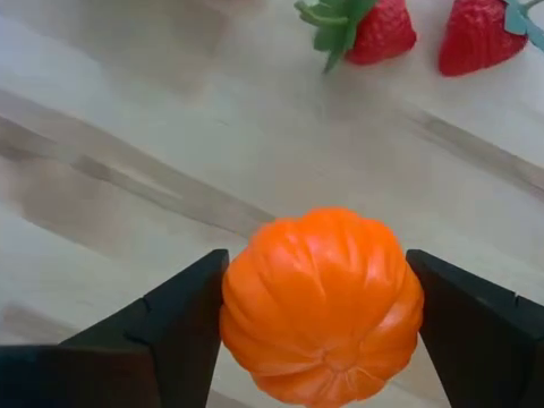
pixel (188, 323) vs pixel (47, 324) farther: Pixel (47, 324)
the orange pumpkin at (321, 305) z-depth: 7.7 cm
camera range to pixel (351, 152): 17.5 cm
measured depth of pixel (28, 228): 19.5 cm
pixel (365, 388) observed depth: 8.2 cm
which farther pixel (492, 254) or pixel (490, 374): Pixel (492, 254)
